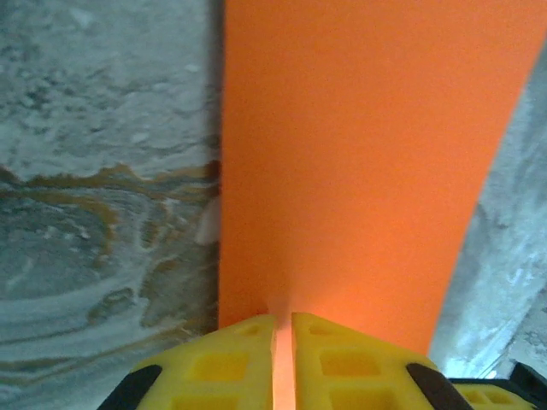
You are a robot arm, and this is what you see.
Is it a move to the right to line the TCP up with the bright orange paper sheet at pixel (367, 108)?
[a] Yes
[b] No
a
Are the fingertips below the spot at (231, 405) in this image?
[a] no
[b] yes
a
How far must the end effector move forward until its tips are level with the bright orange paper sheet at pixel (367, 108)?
0.011 meters.
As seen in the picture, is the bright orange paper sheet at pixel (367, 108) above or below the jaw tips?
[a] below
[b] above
b
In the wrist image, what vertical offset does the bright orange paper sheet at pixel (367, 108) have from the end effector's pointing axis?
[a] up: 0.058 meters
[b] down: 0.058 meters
a
